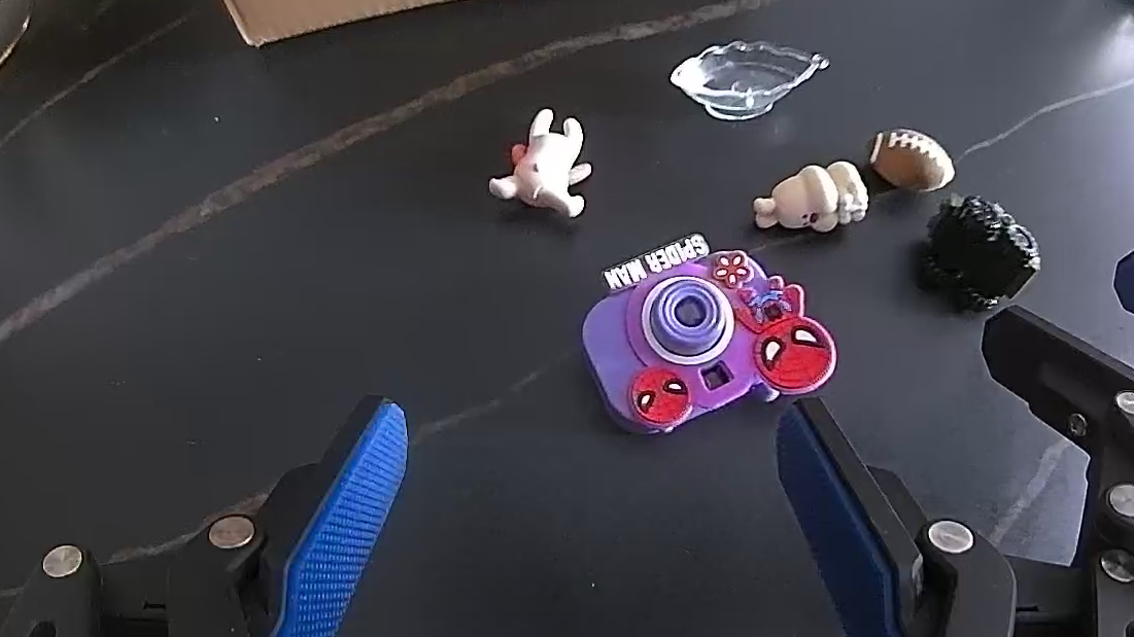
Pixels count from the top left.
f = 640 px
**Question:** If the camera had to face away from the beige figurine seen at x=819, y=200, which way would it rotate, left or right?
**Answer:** left

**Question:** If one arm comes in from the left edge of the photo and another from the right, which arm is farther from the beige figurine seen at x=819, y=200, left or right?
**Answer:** left

